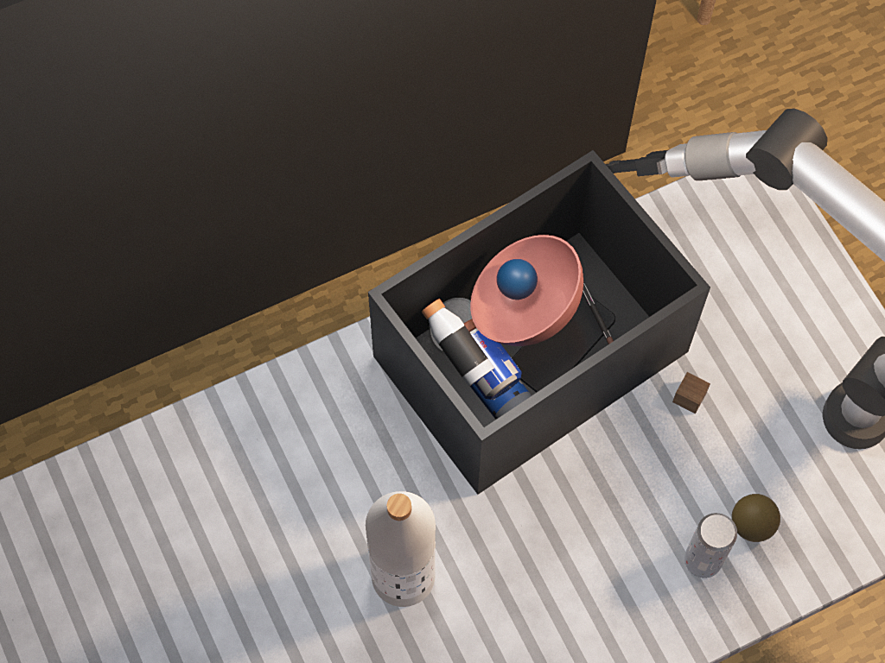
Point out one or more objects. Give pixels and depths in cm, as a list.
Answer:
- cube (690, 393): 242.1 cm
- phone (562, 347): 241.2 cm

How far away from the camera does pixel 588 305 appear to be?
242.4 centimetres

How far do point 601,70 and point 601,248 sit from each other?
1.896ft

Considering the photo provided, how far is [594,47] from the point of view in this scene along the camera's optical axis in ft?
9.53

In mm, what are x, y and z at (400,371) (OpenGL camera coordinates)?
(-59, -56, -2381)

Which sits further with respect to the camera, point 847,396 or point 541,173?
point 541,173

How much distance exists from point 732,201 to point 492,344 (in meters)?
0.51

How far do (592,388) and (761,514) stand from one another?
288mm

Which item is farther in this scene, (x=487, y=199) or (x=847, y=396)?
(x=487, y=199)

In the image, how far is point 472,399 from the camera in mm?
2452

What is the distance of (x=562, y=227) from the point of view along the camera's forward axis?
8.206 ft

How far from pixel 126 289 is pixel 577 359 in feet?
2.85

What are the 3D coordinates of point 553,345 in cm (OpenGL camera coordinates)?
(15.8, -2.0, -241.4)

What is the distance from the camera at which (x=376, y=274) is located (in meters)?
3.21

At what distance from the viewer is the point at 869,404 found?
2296mm

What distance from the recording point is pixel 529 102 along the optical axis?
296.4 centimetres

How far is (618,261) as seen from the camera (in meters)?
2.49

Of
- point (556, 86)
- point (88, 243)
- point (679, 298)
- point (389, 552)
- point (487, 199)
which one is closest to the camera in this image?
point (389, 552)
